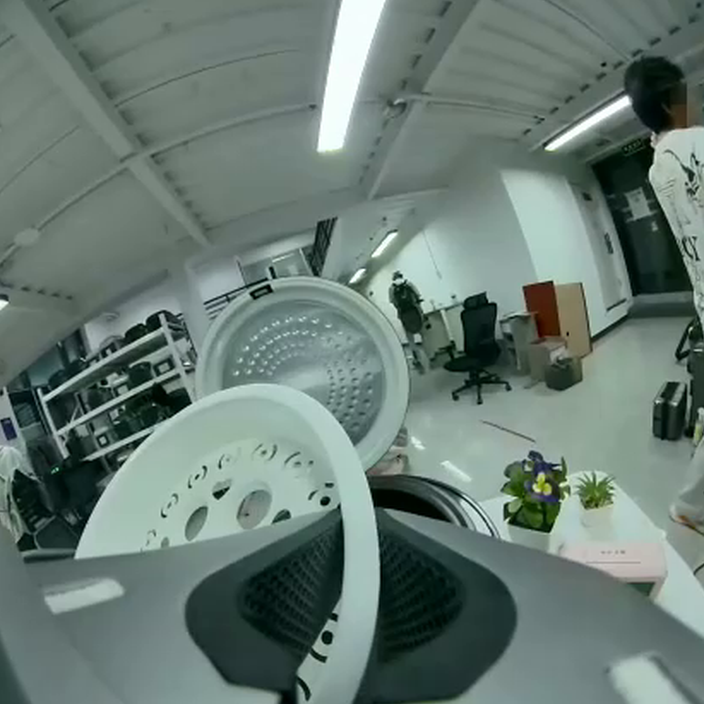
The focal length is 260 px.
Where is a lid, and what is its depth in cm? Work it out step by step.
Position in the image: (310, 336)
Edges: (218, 317), (408, 399)
Span in the image = √((408 − 218)² + (399 − 317)²) = 207 px
Real span ≈ 25.8 cm
Depth = focal length × real span / span in the image = 260 × 25.8 / 207 = 32.4 cm
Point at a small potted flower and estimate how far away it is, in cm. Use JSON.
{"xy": [535, 485], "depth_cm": 28.1}
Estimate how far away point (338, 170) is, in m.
2.346
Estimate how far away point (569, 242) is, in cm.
250.5
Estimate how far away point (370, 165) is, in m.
2.348
